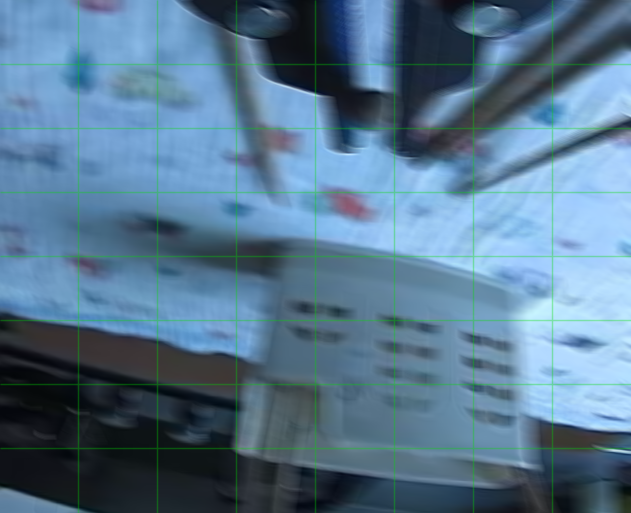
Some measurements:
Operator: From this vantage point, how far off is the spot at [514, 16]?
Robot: 0.078 metres
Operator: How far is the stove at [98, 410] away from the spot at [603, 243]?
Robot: 0.772 metres
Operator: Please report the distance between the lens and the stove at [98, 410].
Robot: 0.874 metres
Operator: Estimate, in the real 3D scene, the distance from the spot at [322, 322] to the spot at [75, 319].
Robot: 0.315 metres
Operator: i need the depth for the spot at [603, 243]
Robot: 0.381 metres
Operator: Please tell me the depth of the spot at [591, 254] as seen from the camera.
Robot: 0.392 metres
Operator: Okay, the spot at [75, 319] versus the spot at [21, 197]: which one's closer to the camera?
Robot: The spot at [21, 197]
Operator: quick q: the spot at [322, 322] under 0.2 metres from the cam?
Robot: No
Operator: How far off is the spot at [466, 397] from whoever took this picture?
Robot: 0.380 metres
